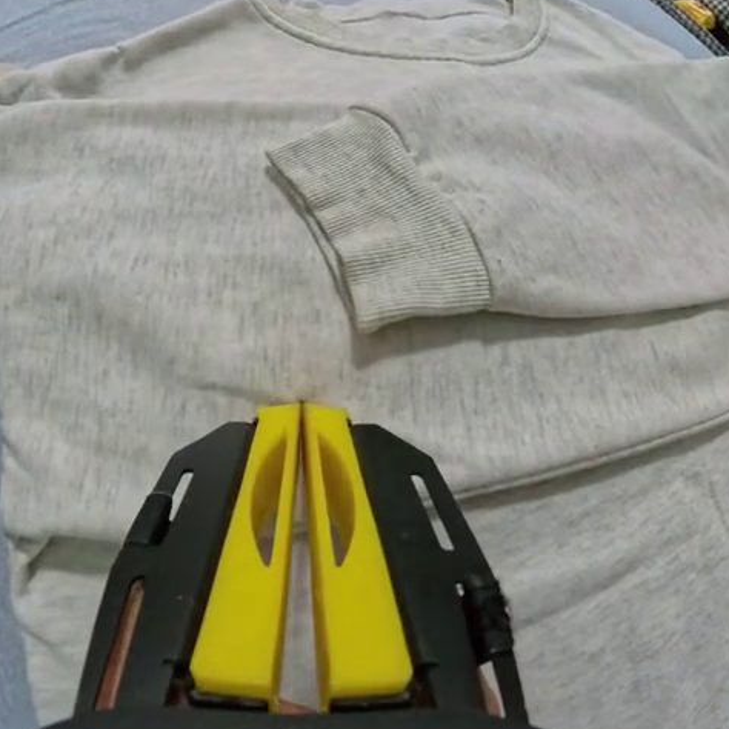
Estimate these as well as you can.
Estimate depth: the spot at [174, 723]. In centimetres, please. Approximately 4.0 centimeters.
What distance separates the spot at [174, 723] from the spot at [639, 563]? In centimetres, please. Approximately 19.4 centimeters.
I want to know how far the spot at [362, 168] is from the camera. In centimetres, please. Approximately 18.3 centimeters.
Could you estimate how far the spot at [499, 559] is from the camera? In centimetres, please. Approximately 15.4 centimeters.
Find the depth of the spot at [280, 36]. In centimetres, please. Approximately 22.9 centimeters.
Relative to the camera, is the spot at [639, 563] nearer than the spot at [154, 519]? No.
What's the camera depth reading for the spot at [480, 223]? In centimetres, please. Approximately 18.3 centimeters.
Checking: how far is the spot at [362, 168] from the spot at [280, 36]? In centimetres, please. Approximately 13.8 centimeters.
